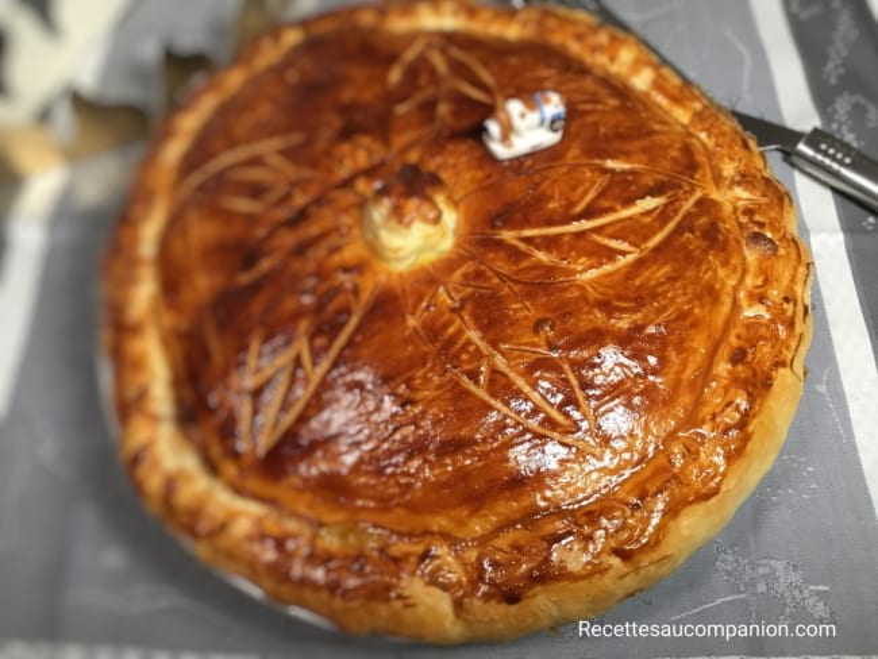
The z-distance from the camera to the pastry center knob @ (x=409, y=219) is 17 in.
